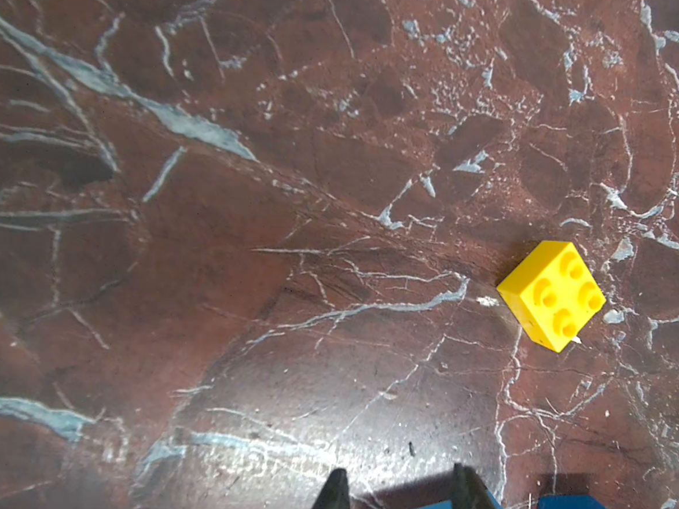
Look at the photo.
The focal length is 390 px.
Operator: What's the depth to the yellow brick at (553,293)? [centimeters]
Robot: Around 14.6 centimeters.
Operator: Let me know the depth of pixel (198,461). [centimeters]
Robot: Close to 15.2 centimeters.
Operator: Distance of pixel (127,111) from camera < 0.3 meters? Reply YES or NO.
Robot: YES.
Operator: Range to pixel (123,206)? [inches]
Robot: About 5.6 inches.
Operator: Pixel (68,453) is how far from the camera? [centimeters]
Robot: Estimated at 14.6 centimeters.
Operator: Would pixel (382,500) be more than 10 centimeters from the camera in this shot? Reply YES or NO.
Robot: YES.
